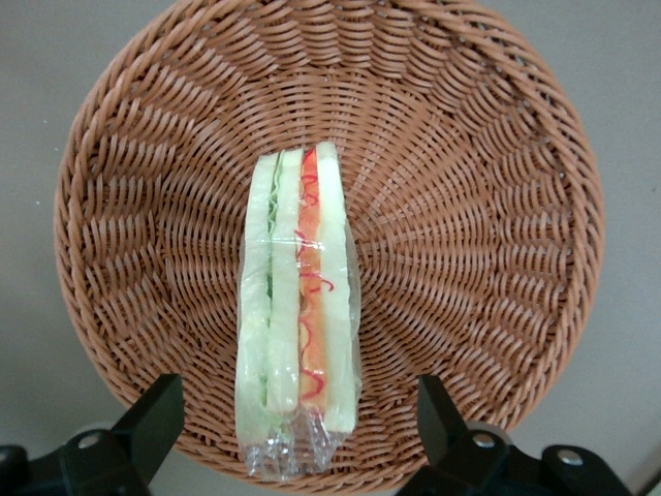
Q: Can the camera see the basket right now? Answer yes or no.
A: Yes.
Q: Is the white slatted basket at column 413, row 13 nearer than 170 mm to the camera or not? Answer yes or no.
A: I can't find the white slatted basket in this picture.
